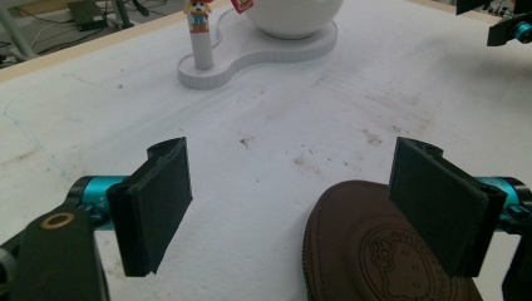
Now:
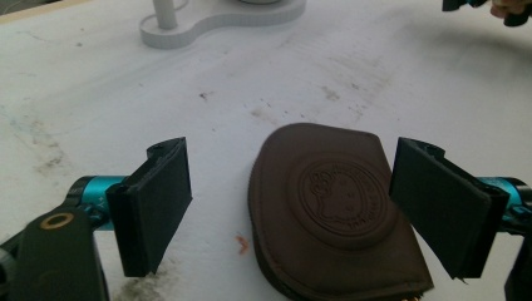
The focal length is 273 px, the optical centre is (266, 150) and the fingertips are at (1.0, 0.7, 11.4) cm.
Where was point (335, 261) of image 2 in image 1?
out of view
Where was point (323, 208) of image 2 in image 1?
[387, 285]
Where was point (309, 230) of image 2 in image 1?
out of view
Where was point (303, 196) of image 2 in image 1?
[364, 269]
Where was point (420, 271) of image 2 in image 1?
out of view
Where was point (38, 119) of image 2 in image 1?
[86, 169]
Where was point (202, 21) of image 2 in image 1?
[237, 60]
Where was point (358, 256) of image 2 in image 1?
out of view
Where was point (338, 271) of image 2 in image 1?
out of view
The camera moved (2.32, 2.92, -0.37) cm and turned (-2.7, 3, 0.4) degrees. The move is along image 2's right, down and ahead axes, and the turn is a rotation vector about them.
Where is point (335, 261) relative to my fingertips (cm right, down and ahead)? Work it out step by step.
Match in image 1: out of view, so can't triangulate
Depth ≈ 12.7 cm
Right of the camera = (x - centre x) · depth / focal length = (335 - 266) · 12.7 / 273 = 3.2 cm
Down from the camera = (y - centre y) · depth / focal length = (261 - 150) · 12.7 / 273 = 5.2 cm
From the fingertips = (right, down, depth) - fingertips = (3.2, 5.2, 12.7) - (1.0, 0.7, 11.4) = (2.2, 4.5, 1.3) cm
Between the fingers? no
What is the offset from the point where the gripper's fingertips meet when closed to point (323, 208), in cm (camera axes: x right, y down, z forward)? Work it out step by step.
Match in image 1: (387, 285)
Lens distortion: small
Without the rotation = (387, 285) rotated by (2.7, -3, -0.4) degrees = (369, 266)
Disparity in y = 266 - 208 = 58 px
Pixels from centre = 266 - 150 = 116 px
Depth = (focal length · move down - pixels from centre · move ahead) / disparity = (273 · 2.92 - 116 · (-0.37)) / 58 = (797.16 - (-42.92)) / 58 = 840.08 / 58 = 14.5 cm
Right of the camera = (x - centre x) · depth / focal length = (323 - 266) · 14.5 / 273 = 3.0 cm
Down from the camera = (y - centre y) · depth / focal length = (208 - 150) · 14.5 / 273 = 3.1 cm
From the fingertips = (right, down, depth) - fingertips = (3.0, 3.1, 14.5) - (1.0, 0.7, 11.4) = (2.0, 2.4, 3.1) cm
Between the fingers? no
